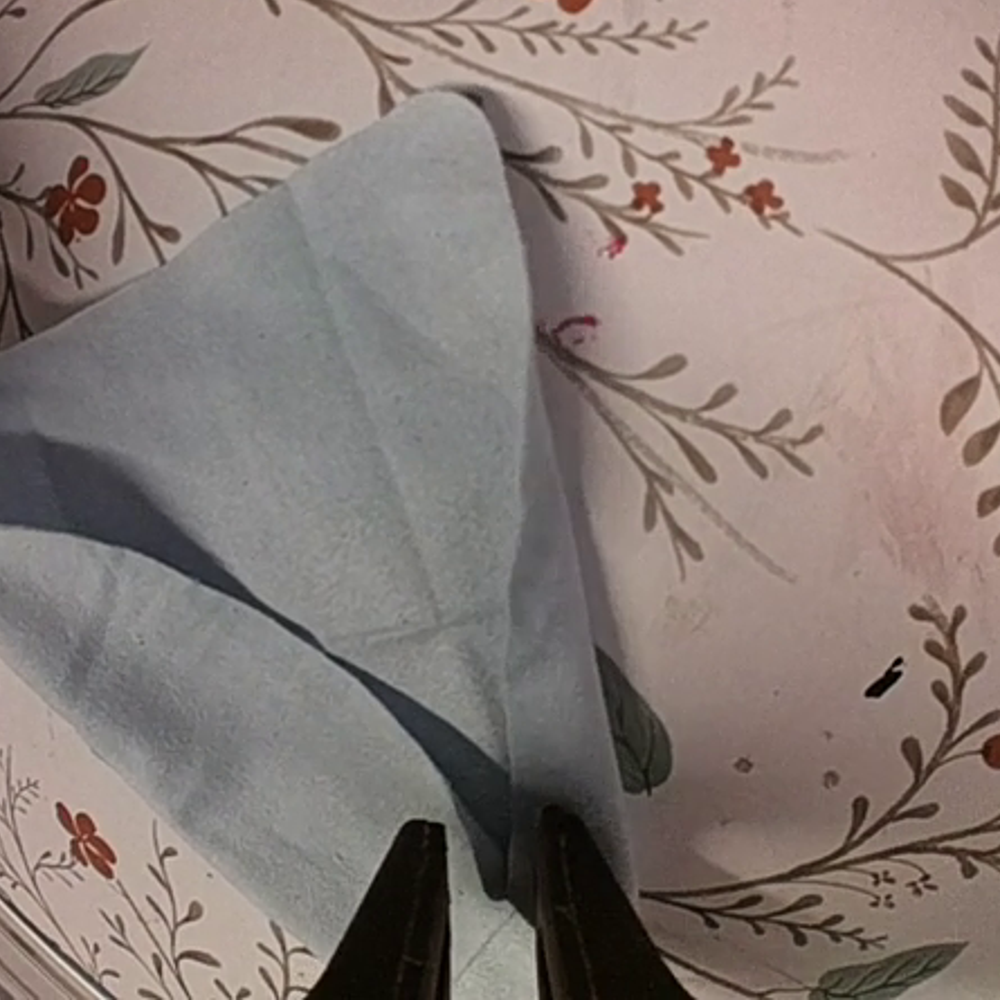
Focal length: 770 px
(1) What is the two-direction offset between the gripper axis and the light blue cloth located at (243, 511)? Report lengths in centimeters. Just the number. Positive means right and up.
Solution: -3.4, 3.6
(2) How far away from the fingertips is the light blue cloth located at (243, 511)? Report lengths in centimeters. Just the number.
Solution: 5.7
